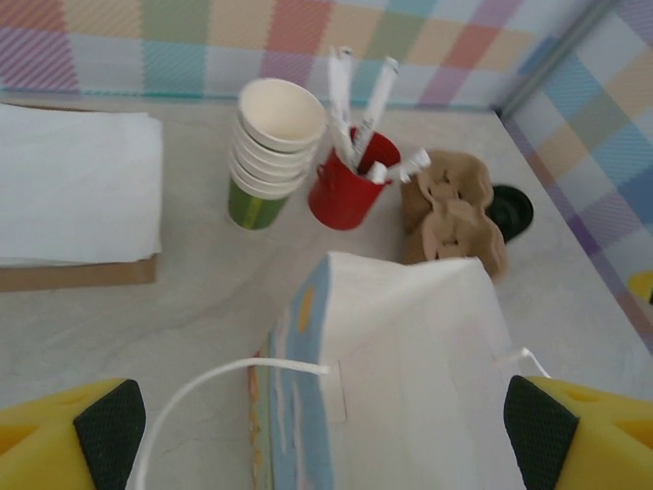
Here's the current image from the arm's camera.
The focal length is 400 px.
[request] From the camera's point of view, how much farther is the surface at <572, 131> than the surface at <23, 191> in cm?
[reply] Depth-wise, the surface at <572, 131> exceeds the surface at <23, 191> by 42.0cm.
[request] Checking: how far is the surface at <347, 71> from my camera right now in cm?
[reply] The z-distance from the camera to the surface at <347, 71> is 48.3cm.
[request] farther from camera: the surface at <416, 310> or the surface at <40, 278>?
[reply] For the surface at <416, 310> versus the surface at <40, 278>, the deeper object is the surface at <40, 278>.
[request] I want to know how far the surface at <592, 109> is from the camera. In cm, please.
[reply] The distance from the camera to the surface at <592, 109> comes out to 78.3cm.
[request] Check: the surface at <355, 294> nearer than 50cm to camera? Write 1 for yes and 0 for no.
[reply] 1
